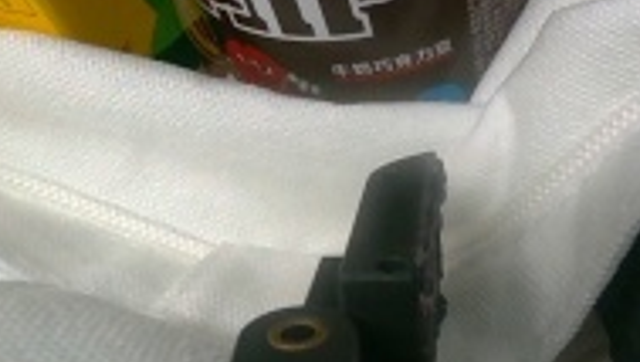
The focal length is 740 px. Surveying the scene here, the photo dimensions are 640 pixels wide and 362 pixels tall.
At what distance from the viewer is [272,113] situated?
120 mm

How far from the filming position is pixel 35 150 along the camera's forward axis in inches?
5.34

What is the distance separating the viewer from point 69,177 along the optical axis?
132 mm

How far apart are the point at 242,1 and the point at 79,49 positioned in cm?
3.4

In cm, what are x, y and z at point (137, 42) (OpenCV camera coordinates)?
(-3.4, -2.6, 14.7)

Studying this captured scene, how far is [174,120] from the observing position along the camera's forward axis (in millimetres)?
125

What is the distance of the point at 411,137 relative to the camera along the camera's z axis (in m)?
0.110

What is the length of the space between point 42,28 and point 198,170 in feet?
0.140

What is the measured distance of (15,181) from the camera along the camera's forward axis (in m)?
0.135

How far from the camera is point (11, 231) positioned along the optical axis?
0.436ft

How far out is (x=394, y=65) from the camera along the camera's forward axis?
4.58 inches

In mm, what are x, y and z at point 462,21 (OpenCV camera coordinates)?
(22, -25, 113)

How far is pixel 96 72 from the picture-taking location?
0.129 metres

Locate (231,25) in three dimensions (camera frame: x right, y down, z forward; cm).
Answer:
(-1.3, -2.4, 11.9)
